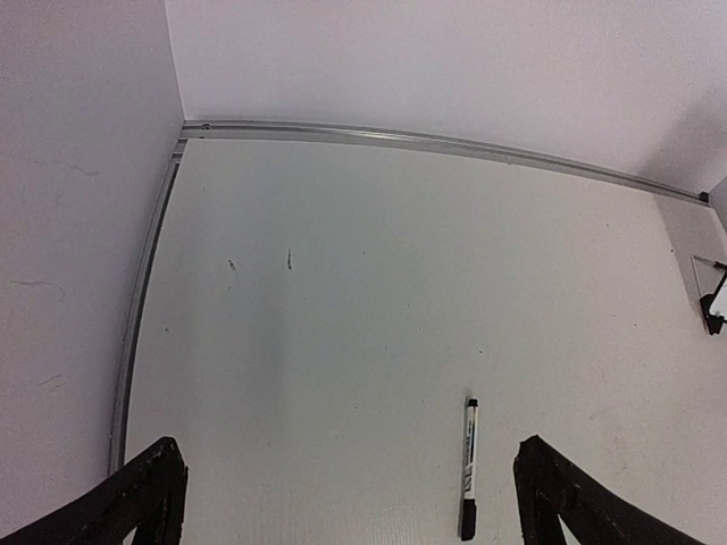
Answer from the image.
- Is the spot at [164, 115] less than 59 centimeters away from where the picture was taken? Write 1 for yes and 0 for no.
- 1
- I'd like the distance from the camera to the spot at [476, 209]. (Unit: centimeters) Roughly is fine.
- It's roughly 49 centimeters from the lens.
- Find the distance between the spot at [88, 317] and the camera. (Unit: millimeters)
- Estimated at 287 millimeters.
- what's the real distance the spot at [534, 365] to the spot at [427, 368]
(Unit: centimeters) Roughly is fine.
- ~13 centimeters
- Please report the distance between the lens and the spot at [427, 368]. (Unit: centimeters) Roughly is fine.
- Maybe 38 centimeters.
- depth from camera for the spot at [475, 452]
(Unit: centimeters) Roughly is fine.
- 34 centimeters from the camera.
